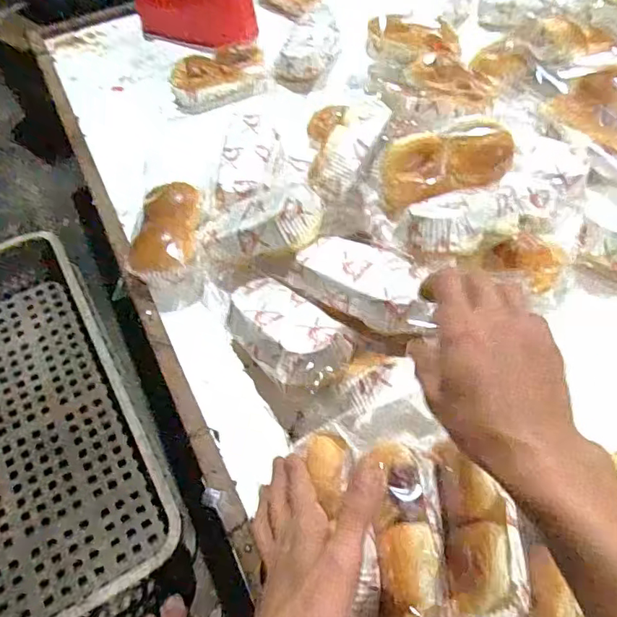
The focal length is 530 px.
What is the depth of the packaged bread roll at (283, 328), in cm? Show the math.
Endpoints: (230, 294), (339, 371)
True span: about 12.3 cm
Apparent span = sqrt((339 - 230)^2 + (371 - 294)^2) = 133 px
Distance = focal length * true span / apparent span = 530 * 12.3 / 133 = 49.0 cm
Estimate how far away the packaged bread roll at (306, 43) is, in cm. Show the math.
Endpoints: (330, 10), (286, 88)
True span: about 13.6 cm
Apparent span = sqrt((330 - 286)^2 + (88 - 10)^2) = 90 px
Distance = focal length * true span / apparent span = 530 * 13.6 / 90 = 80.1 cm
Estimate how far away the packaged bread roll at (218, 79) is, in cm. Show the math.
Endpoints: (171, 89), (266, 69)
True span: about 14.0 cm
Apparent span = sqrt((266 - 171)^2 + (89 - 69)^2) = 97 px
Distance = focal length * true span / apparent span = 530 * 14.0 / 97 = 76.5 cm
